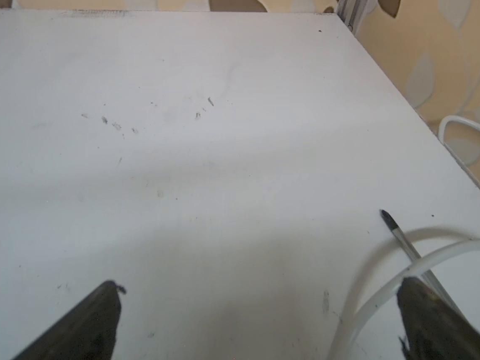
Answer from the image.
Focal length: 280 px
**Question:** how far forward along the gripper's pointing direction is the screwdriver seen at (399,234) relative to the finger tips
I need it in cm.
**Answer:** 9.7cm.

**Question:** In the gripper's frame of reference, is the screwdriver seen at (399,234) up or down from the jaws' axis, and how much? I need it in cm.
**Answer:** Down by 6.6cm.

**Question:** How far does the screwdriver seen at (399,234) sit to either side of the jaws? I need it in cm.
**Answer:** Right by 10.7cm.

